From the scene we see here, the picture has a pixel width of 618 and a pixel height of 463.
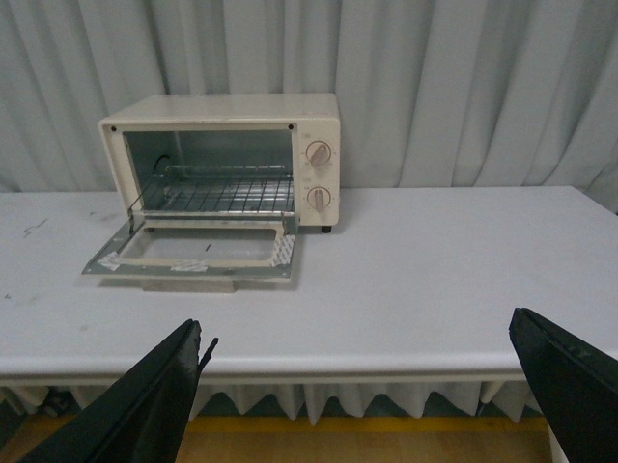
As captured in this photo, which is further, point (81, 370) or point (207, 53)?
point (207, 53)

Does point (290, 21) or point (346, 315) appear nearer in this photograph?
point (346, 315)

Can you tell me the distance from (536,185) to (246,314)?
0.679m

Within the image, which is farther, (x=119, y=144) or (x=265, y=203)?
(x=265, y=203)

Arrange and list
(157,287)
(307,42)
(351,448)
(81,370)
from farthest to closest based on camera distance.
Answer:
(351,448), (307,42), (157,287), (81,370)

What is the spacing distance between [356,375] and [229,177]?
19.20 inches

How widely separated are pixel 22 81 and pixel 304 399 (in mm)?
923

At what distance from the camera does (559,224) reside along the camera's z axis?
0.718 m

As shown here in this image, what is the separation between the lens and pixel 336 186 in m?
0.592

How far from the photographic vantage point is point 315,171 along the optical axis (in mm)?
582

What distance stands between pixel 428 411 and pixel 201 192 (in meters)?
0.850

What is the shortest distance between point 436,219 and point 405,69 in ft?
0.926

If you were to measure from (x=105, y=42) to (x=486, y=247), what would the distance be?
73.5 cm

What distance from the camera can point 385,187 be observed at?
79.5 centimetres

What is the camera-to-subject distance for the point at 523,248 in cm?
63.7

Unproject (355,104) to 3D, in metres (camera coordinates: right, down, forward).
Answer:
(0.085, -0.243, 0.708)

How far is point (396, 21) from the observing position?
2.091ft

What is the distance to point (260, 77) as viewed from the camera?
68.8cm

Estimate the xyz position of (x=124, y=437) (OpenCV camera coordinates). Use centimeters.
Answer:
(-3.2, 3.5, 6.7)

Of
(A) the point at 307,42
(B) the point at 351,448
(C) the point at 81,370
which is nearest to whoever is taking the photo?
(C) the point at 81,370

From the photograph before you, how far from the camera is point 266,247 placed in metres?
0.593

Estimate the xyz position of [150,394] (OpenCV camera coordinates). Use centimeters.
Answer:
(-3.1, 3.1, 7.4)

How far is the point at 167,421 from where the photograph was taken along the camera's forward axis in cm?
8.1
